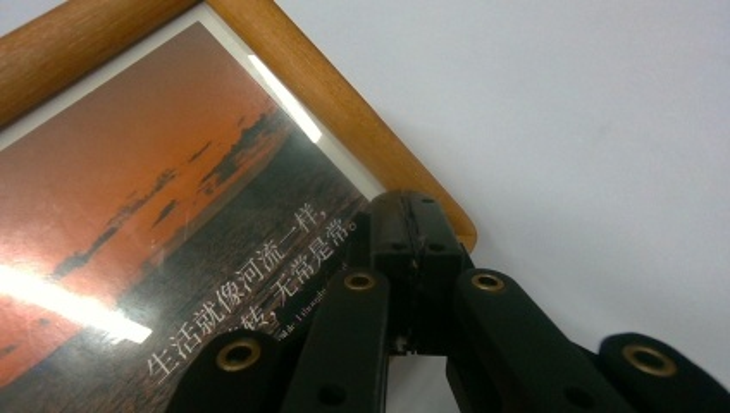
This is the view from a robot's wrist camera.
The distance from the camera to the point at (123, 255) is 11.0 centimeters.
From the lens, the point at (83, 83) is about 12.4 centimeters away.
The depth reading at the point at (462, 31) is 19.8 centimeters.
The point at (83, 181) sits 11.3 centimeters from the camera.
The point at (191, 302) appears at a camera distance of 11.2 centimeters.
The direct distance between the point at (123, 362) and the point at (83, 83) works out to 9.1 centimeters.
